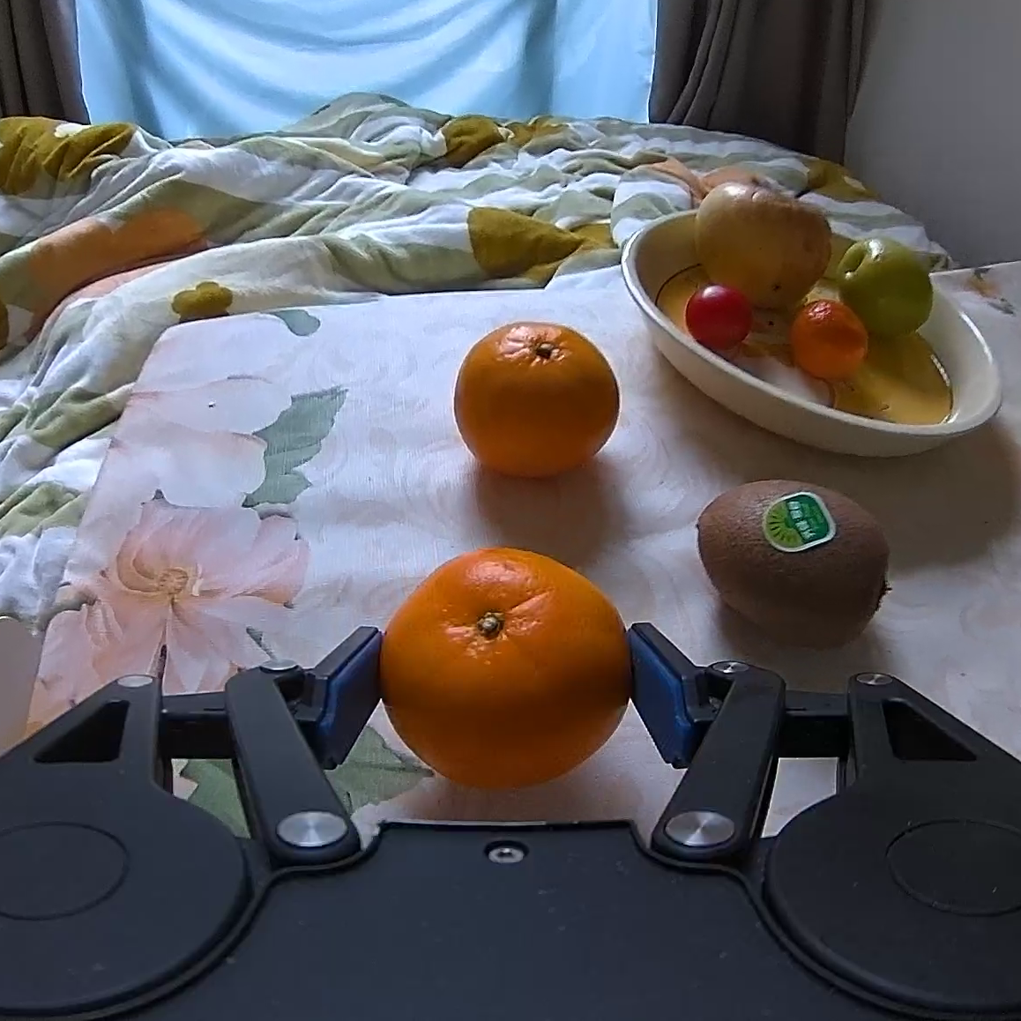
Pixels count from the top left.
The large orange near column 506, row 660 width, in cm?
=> 5.3 centimeters.
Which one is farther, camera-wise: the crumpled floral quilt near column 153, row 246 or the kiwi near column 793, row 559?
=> The crumpled floral quilt.
